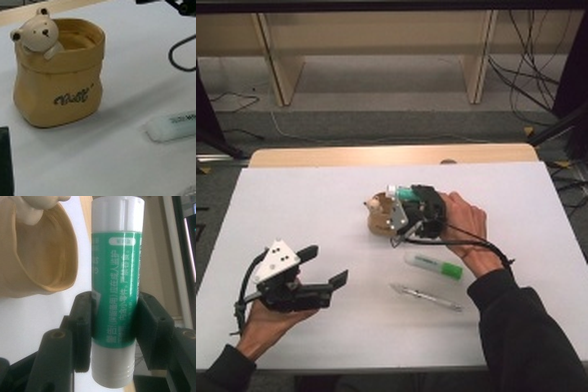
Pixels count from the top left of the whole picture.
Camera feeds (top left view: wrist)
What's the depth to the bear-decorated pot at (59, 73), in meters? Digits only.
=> 0.262
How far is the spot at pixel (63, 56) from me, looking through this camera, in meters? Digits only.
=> 0.256
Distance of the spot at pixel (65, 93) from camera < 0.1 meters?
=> no
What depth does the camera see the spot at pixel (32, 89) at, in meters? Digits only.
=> 0.271
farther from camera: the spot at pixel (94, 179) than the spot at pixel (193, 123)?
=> no
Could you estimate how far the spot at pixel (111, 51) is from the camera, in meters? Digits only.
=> 0.422
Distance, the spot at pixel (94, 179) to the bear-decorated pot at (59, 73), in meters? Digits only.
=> 0.090
